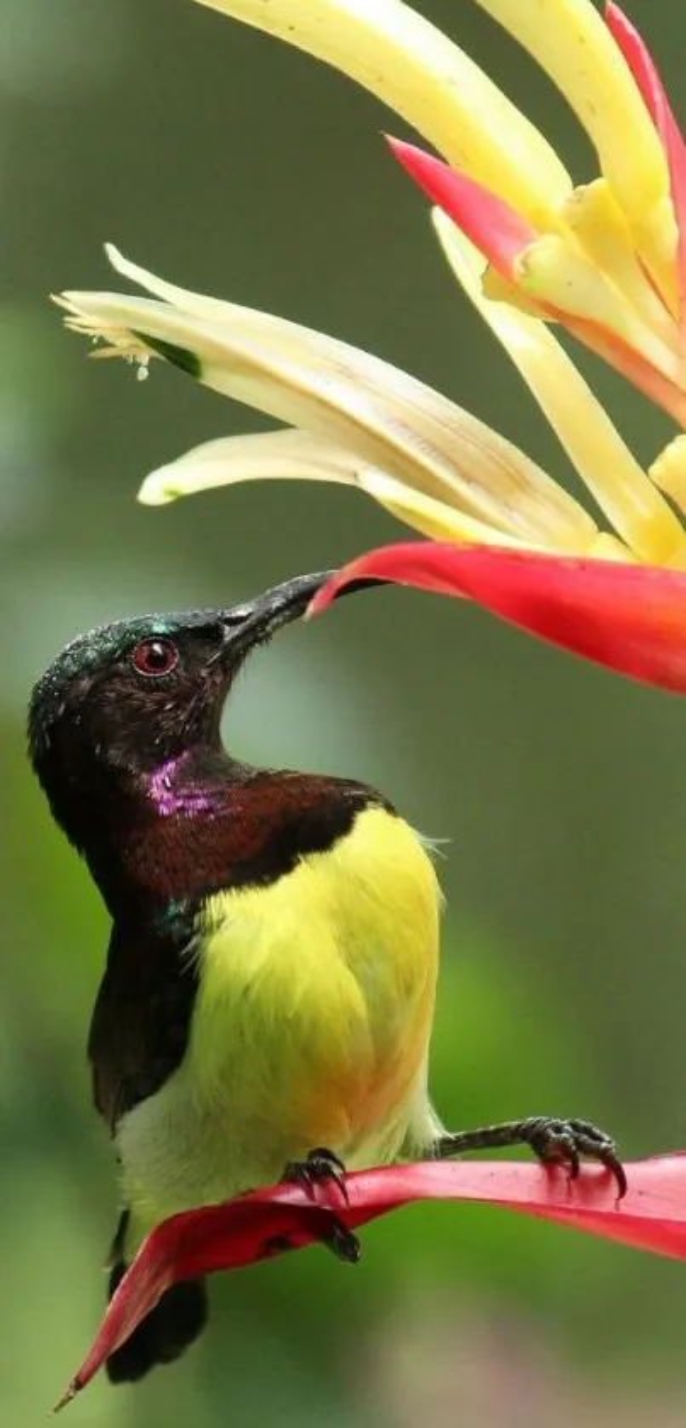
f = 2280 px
In real life, the cream colored petal @ (353, 411) is about 43 mm long.
Of the sunbird @ (240, 947) and the cream colored petal @ (353, 411), the shallower in depth is the cream colored petal.
In reality, the sunbird @ (240, 947) is 34 mm wide.
